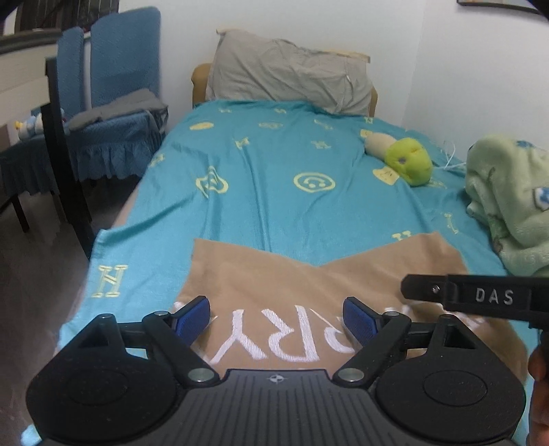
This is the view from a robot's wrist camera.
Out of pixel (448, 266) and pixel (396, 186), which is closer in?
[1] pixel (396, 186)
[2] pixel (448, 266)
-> [2]
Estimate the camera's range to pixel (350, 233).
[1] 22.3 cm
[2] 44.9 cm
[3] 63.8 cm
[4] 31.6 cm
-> [4]
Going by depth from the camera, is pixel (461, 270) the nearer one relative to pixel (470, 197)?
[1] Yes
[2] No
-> [1]
